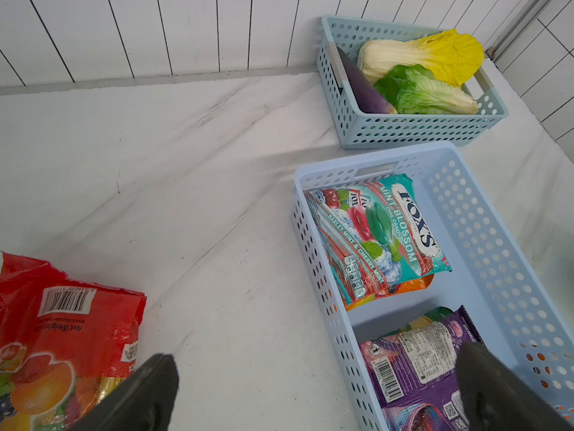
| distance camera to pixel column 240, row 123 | 0.426 m |
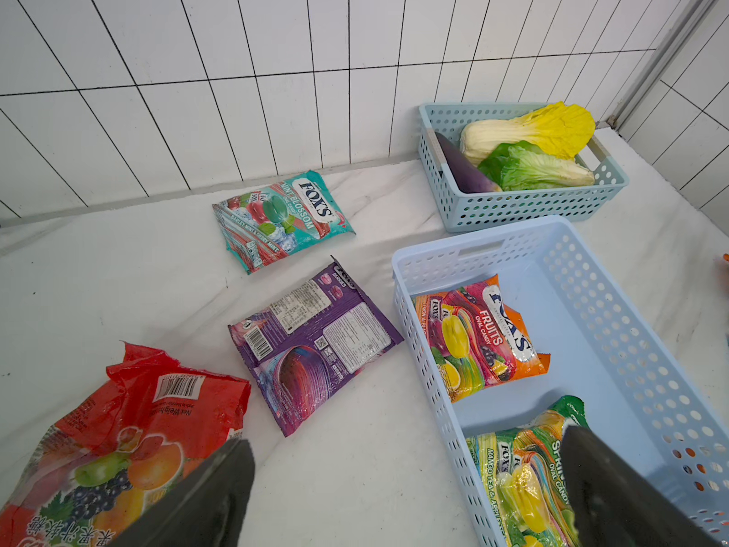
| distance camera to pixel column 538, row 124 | 0.477 m |
